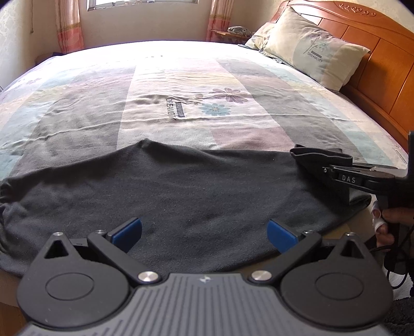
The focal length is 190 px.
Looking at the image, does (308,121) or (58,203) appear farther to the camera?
(308,121)

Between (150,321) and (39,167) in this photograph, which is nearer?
(150,321)

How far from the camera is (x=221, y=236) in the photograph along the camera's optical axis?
8.24 inches

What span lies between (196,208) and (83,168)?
0.175 meters

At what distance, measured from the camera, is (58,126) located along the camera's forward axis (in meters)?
0.328

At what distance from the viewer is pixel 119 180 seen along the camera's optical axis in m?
0.246

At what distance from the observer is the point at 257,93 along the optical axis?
53.5 centimetres

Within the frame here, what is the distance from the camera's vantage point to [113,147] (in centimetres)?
29.5

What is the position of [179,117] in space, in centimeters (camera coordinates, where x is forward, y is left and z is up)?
(38.7, 5.3, 11.9)

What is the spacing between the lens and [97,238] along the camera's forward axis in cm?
7.9

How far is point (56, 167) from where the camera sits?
9.21 inches

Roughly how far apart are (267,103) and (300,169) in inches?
10.89

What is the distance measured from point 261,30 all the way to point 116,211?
1821mm

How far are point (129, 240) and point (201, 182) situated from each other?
15.3 centimetres

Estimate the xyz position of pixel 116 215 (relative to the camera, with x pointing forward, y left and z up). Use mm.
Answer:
(211, 107, -49)

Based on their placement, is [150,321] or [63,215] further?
[63,215]

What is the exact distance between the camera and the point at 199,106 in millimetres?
431
